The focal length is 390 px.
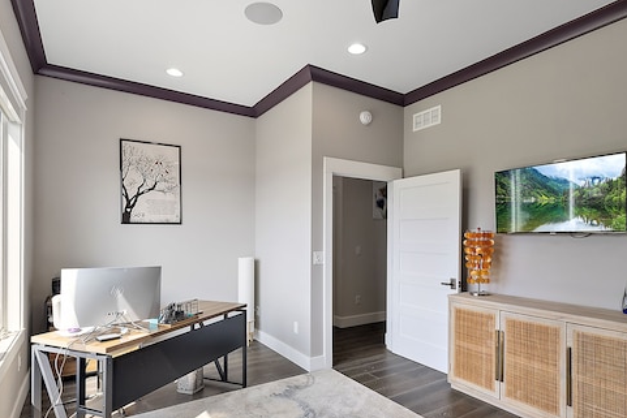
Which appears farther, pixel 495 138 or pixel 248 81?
pixel 248 81

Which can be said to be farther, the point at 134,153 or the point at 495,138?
the point at 134,153

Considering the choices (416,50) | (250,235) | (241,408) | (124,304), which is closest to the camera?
(124,304)

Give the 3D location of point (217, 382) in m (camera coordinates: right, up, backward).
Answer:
(-0.84, -1.52, -3.32)

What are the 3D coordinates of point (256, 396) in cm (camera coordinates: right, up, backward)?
(-46, -151, -303)

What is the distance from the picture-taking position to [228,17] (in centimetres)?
294

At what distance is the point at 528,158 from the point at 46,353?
3.63 metres

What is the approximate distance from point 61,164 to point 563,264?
451cm

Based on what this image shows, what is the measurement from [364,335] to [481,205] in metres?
2.38

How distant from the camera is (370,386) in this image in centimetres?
323

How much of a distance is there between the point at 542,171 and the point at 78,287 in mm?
3207

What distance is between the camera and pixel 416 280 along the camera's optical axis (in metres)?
3.88

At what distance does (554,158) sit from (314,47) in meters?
2.13

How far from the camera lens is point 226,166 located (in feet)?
15.6

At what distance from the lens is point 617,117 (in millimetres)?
2617

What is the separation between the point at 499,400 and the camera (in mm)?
2786

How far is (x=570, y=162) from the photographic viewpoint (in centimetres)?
270

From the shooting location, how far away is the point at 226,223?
15.4ft

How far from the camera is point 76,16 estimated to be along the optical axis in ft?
9.75

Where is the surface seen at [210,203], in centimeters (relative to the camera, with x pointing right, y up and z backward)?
(-120, 5, -461)

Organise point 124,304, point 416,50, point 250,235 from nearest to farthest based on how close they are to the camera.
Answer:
point 124,304, point 416,50, point 250,235

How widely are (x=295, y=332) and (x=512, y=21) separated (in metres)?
3.29

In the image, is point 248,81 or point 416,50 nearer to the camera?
point 416,50
